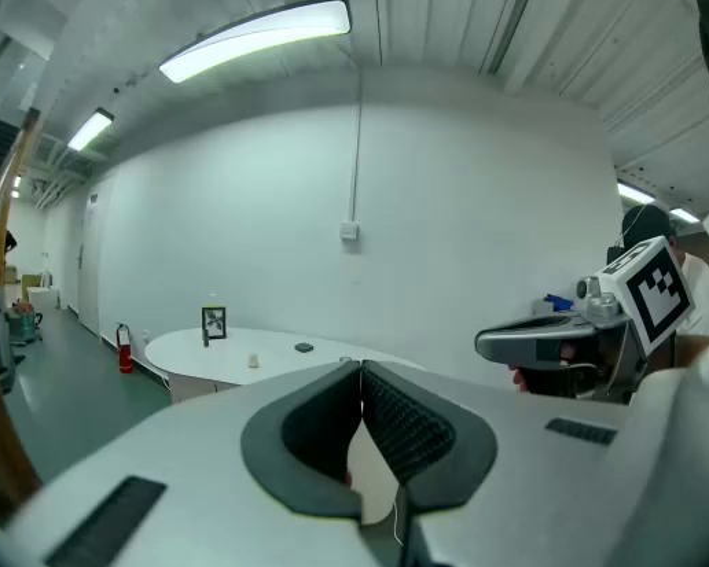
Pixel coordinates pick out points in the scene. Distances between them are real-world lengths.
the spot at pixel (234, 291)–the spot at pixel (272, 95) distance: 143.6 centimetres
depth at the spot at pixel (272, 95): 111.5 centimetres
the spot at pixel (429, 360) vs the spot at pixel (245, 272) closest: the spot at pixel (429, 360)
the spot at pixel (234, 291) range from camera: 120.9 centimetres
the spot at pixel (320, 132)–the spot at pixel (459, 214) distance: 95.6 centimetres
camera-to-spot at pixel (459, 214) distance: 96.4 centimetres
